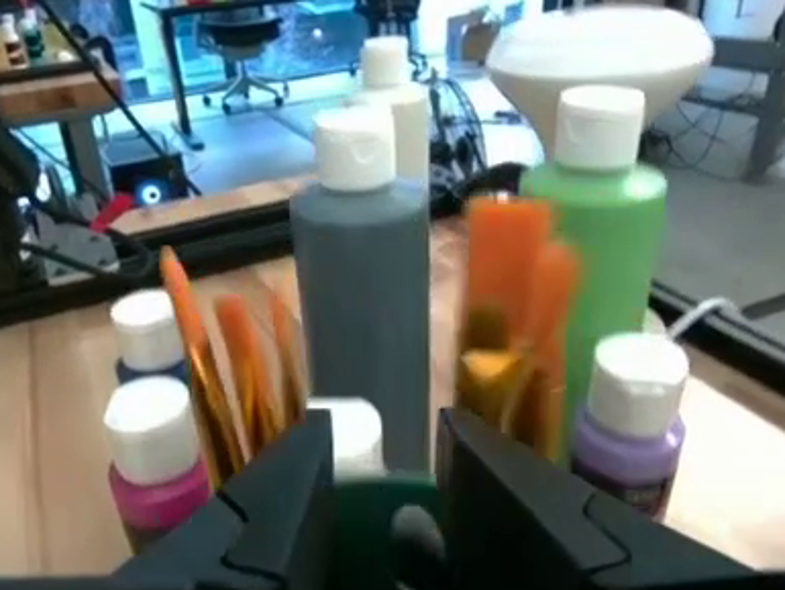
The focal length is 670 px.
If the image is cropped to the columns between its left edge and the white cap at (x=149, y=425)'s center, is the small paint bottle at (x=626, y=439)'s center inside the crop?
No
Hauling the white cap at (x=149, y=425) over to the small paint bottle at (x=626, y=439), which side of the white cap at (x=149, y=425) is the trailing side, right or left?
Left
